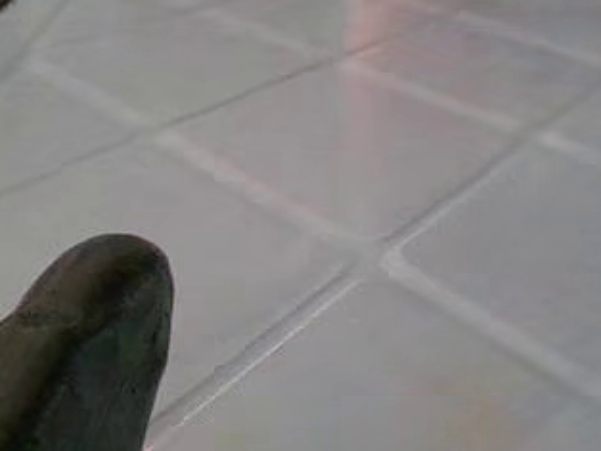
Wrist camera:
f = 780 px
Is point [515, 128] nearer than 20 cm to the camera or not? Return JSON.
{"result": false}
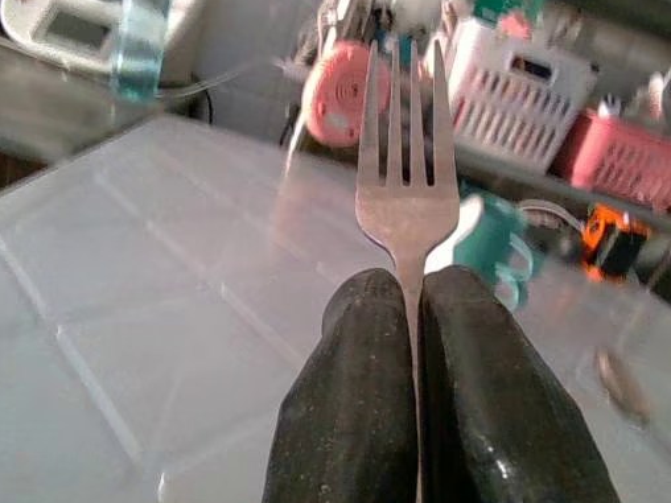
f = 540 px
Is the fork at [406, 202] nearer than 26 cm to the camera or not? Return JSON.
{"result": true}
